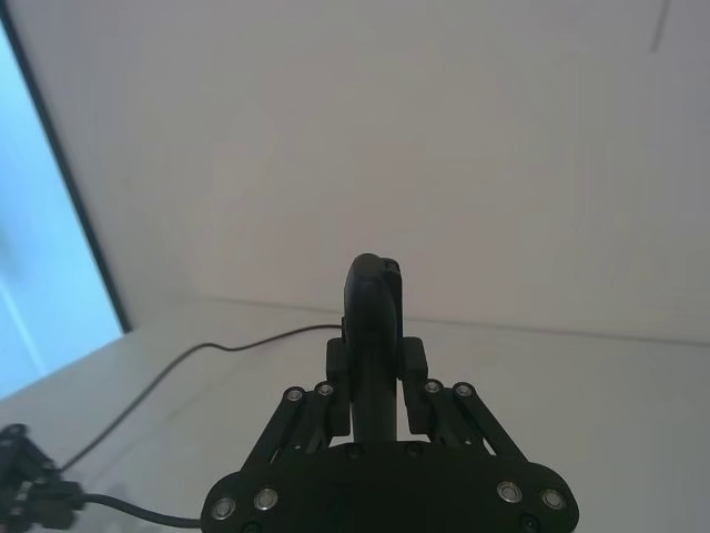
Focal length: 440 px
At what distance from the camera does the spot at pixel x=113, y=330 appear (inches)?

49.5

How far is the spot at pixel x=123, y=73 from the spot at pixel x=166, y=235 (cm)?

32.7

